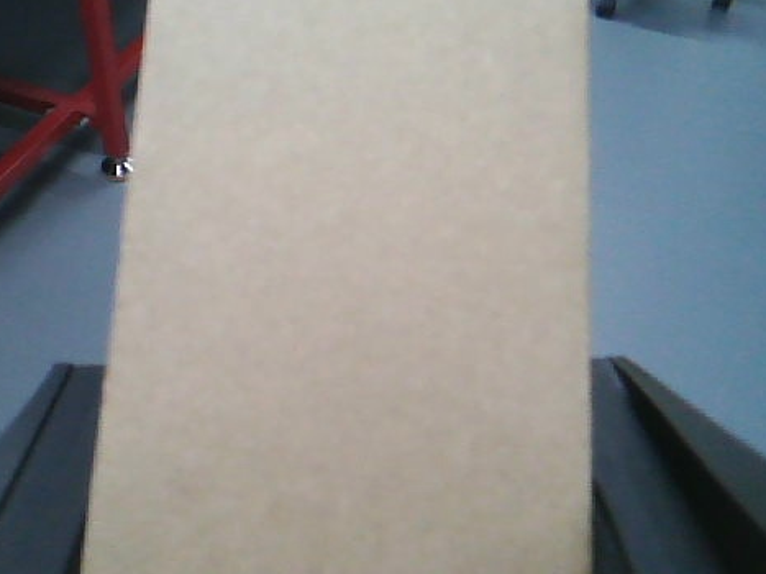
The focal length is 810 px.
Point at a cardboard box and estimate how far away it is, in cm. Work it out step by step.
Pixel: (356, 202)
Edge pixels: (123, 219), (588, 219)
Size in the image = 588 - 123 = 465 px
Actual size ≈ 4.6 cm
Distance from the camera = focal length · actual size / size in the image = 810 · 4.6 / 465 = 8.0 cm
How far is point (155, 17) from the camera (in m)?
0.09
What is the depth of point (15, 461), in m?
0.08
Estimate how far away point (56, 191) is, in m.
1.41
